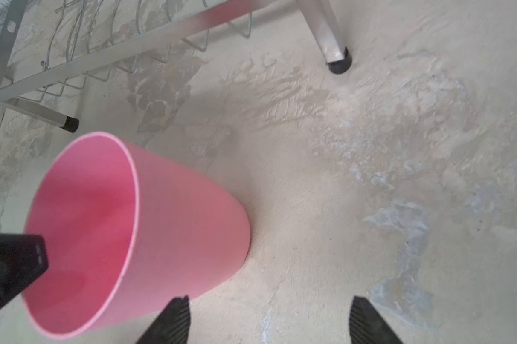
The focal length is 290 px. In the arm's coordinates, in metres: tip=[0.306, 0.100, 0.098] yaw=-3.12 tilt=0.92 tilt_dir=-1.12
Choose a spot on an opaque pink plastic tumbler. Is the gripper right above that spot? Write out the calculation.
Opaque pink plastic tumbler: pixel (143, 230)
Spot straight below the gripper: (334, 295)
Gap right in the picture: about -0.042 m
Gap up in the picture: about 0.027 m
Picture right, in the arm's axes = (cos(yaw), sin(yaw)) = (cos(-3.12), sin(-3.12)) = (-1.000, -0.022)
Picture up, in the arm's axes = (-sin(yaw), cos(yaw)) = (0.022, -1.000)
Move = gap right * picture right + gap up * picture up = -0.042 * (-1.000, -0.022) + 0.027 * (0.022, -1.000) = (0.043, -0.026) m
New position = tip + move = (0.306, 0.100) + (0.043, -0.026) = (0.349, 0.074) m
Length of the move = sqrt(0.043^2 + (-0.026)^2) = 0.050 m
Lined up (within 0.02 m)? 0.050 >= 0.02, so no
